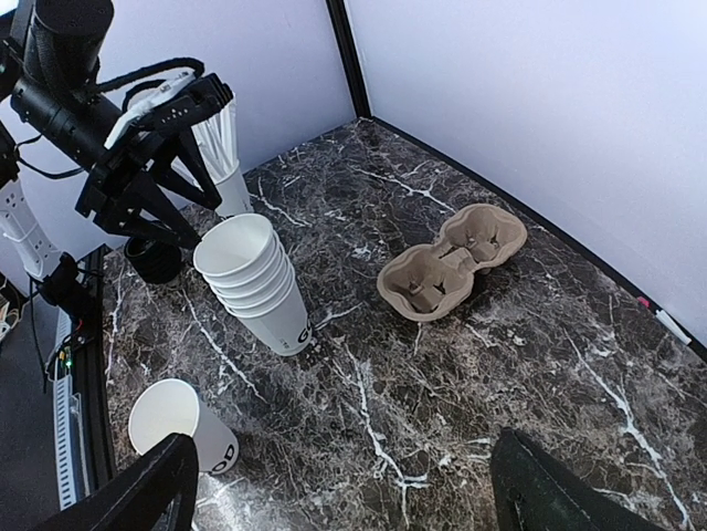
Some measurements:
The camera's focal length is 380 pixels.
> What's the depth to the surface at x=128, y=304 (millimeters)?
about 618 millimeters
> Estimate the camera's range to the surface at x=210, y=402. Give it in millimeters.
about 449 millimeters
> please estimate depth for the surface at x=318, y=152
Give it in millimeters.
about 803 millimeters
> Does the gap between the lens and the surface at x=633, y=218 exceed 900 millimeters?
no
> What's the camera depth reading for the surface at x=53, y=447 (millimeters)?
about 433 millimeters
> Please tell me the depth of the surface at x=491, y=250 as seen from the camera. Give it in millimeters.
about 504 millimeters
